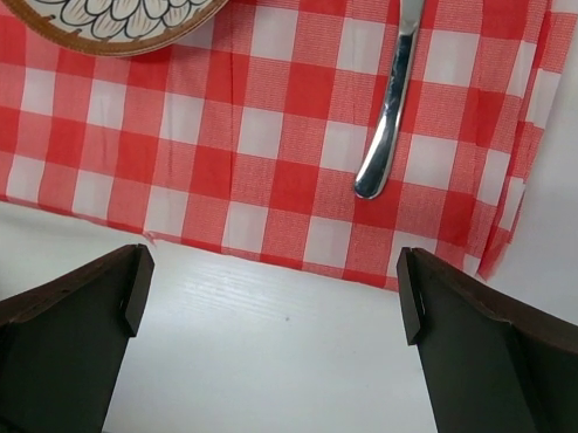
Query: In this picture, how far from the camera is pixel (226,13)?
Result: 292 mm
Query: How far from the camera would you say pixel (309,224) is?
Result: 308 mm
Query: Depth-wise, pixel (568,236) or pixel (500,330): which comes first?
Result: Pixel (500,330)
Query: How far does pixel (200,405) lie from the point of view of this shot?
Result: 369 mm
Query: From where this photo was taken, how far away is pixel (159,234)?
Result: 321 mm
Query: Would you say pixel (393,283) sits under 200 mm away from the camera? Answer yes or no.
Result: No
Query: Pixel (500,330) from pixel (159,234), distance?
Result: 271 mm
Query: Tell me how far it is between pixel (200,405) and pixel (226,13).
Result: 293 mm
